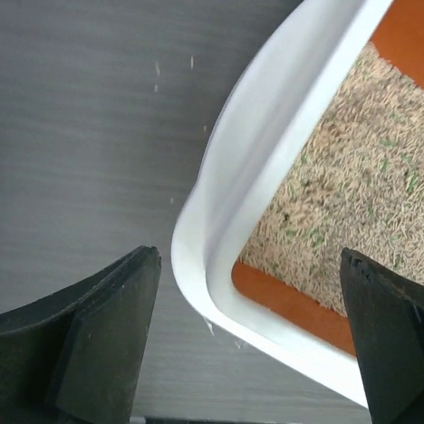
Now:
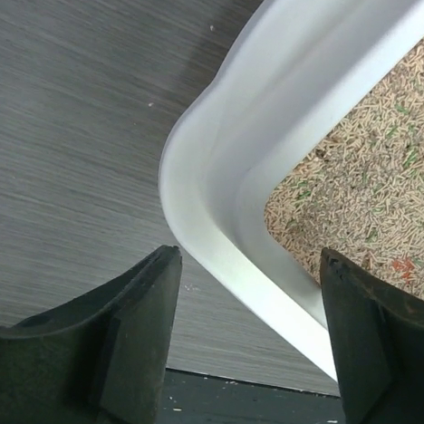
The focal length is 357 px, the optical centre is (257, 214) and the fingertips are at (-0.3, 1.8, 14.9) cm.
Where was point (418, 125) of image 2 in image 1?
[410, 151]
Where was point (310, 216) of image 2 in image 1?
[329, 259]
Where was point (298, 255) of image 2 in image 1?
[328, 296]
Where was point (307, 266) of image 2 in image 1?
[340, 305]
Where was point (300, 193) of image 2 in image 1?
[314, 241]
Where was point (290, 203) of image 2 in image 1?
[307, 251]
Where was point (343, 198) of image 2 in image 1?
[357, 235]
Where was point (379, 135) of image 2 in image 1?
[373, 171]
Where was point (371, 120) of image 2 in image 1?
[360, 161]
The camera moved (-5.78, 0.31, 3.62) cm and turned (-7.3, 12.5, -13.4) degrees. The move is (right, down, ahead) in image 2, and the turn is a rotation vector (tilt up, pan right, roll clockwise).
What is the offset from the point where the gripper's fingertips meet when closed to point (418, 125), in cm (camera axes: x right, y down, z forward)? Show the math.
Match in image 1: (410, 151)
Lens distortion: small
With the camera's turn undone = (410, 151) rotated by (7.3, -12.5, 13.4) degrees = (342, 136)
Parallax in x = 342 - 418 = -76 px
Pixels from centre = 342 - 257 = 85 px
Depth = (focal length * move right - pixels from centre * move ahead) / parallax = (357 * (-5.78) - 85 * 3.62) / (-76) = (-2063.46 - 307.7) / (-76) = -2371.16 / (-76) = 31.2 cm
Right of the camera: about 14.2 cm
Down from the camera: about -7.9 cm
From the fingertips = (right, down, depth) - fingertips = (14.2, -7.9, 31.2) - (-0.3, 1.8, 14.9) = (14.5, -9.7, 16.3) cm
Is that point where the fingertips would close? no
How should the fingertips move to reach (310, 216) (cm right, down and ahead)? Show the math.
Match in image 1: (329, 259)
Lens distortion: small
With the camera's turn undone = (329, 259) rotated by (7.3, -12.5, 13.4) degrees = (244, 219)
Parallax in x = 244 - 310 = -66 px
Pixels from centre = 244 - 257 = -13 px
Depth = (focal length * move right - pixels from centre * move ahead) / parallax = (357 * (-5.78) - (-13) * 3.62) / (-66) = (-2063.46 - (-47.06)) / (-66) = -2016.4 / (-66) = 30.6 cm
Right of the camera = (x - centre x) * depth / focal length = (310 - 257) * 30.6 / 357 = 4.5 cm
Down from the camera = (y - centre y) * depth / focal length = (216 - 214) * 30.6 / 357 = 0.2 cm
From the fingertips = (right, down, depth) - fingertips = (4.5, 0.2, 30.6) - (-0.3, 1.8, 14.9) = (4.8, -1.6, 15.7) cm
Is that point where the fingertips would close? no
